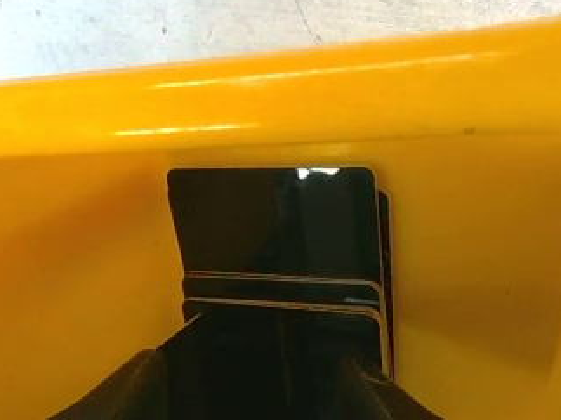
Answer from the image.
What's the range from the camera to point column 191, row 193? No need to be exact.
approx. 173mm
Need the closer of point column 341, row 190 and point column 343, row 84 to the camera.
point column 343, row 84
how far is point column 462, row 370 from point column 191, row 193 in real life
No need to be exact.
approx. 79mm
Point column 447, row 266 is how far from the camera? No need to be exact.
approx. 155mm
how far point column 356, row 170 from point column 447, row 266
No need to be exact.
approx. 30mm
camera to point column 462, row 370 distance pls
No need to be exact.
approx. 162mm
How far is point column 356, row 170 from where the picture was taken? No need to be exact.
approx. 157mm
